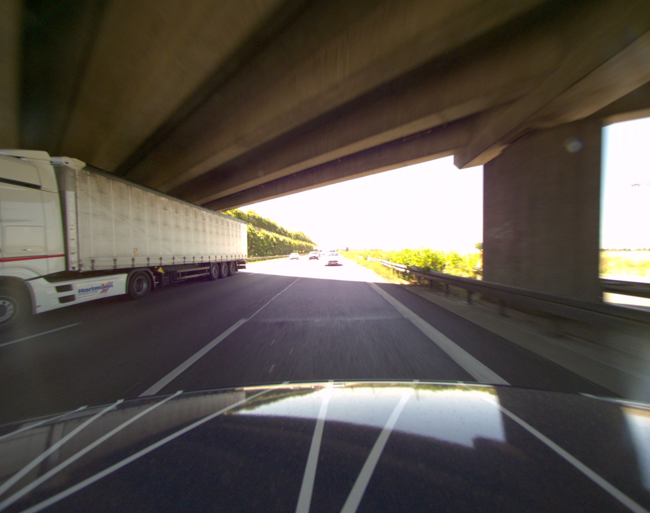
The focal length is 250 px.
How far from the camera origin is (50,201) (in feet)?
20.2

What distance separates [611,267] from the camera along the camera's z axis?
4.64 m

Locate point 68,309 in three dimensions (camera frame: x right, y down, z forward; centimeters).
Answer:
(-647, 134, 652)

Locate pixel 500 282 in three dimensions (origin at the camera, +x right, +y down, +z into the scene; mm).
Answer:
(4438, 645, 6258)

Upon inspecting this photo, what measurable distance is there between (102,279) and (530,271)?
38.4 feet

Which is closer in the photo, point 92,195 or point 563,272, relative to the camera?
point 563,272

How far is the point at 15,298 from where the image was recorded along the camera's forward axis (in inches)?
215

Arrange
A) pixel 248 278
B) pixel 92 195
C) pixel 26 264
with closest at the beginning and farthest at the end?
pixel 26 264 < pixel 92 195 < pixel 248 278

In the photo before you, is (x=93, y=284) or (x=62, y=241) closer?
(x=62, y=241)

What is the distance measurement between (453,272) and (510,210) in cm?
582

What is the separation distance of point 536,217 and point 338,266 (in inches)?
865

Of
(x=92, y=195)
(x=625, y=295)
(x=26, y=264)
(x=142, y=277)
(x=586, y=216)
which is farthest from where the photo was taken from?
(x=142, y=277)

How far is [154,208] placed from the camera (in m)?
9.69

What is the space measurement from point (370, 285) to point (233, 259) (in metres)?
9.99

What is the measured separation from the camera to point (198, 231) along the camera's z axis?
12759 millimetres

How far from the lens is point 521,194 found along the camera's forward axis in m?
5.53

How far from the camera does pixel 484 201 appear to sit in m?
6.92

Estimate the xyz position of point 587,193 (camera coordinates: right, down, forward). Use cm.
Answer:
(494, -119, 460)

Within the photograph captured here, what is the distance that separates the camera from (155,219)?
9.71m

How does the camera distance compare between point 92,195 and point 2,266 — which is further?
point 92,195

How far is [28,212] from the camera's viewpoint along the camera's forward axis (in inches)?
225

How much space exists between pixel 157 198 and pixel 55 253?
13.9ft

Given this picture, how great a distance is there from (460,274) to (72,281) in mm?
13977
